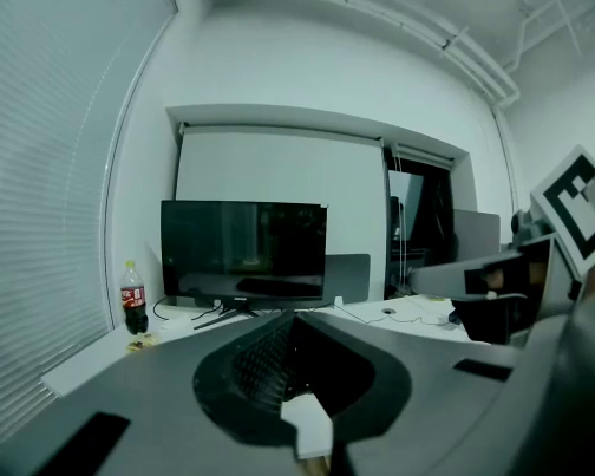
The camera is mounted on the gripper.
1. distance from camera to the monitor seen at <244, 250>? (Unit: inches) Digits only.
24.7
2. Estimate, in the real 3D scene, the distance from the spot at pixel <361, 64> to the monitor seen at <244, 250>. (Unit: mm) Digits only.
1462
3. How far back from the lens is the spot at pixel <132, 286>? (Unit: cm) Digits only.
46.3
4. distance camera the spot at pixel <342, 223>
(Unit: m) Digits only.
1.037
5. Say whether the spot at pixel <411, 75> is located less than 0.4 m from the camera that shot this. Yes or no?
no
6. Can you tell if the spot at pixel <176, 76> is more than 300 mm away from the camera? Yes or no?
yes
